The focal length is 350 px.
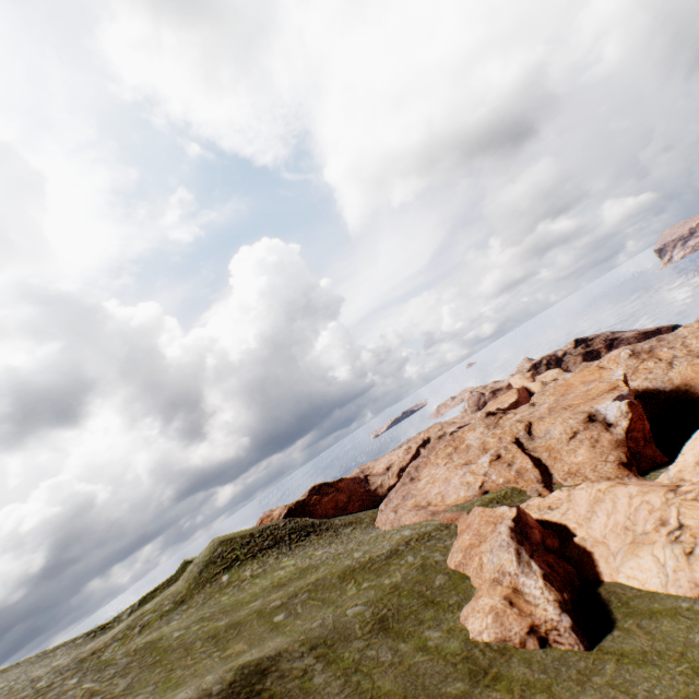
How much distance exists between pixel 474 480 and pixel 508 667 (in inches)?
1161

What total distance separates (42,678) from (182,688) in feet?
109

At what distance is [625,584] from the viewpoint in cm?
1650

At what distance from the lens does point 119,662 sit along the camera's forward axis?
23.3 metres

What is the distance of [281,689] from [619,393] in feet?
138

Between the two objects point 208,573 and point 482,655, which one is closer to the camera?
point 482,655

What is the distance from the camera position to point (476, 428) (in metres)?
63.8

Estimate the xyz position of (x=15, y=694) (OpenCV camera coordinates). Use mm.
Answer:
(-32042, 33091, 33562)

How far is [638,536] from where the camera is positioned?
1750 cm

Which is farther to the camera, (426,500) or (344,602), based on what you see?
(426,500)

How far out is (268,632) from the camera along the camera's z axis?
71.8 feet

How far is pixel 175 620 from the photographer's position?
34281 millimetres

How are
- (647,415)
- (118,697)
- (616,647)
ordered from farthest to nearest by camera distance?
(647,415) → (118,697) → (616,647)

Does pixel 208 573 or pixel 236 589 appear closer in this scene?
pixel 236 589

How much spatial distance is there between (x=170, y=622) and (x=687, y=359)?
242ft

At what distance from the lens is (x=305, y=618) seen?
22281 mm

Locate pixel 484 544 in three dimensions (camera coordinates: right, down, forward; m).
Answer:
(8.78, 12.69, 22.75)

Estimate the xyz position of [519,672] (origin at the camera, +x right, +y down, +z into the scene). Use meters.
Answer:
(6.25, 11.87, 12.85)

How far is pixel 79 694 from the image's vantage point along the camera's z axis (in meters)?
20.5

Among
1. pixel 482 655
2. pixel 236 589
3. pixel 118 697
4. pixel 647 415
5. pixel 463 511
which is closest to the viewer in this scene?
pixel 482 655

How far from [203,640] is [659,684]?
2499 cm

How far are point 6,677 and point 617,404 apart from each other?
7798 cm

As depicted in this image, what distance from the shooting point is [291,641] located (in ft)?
60.6
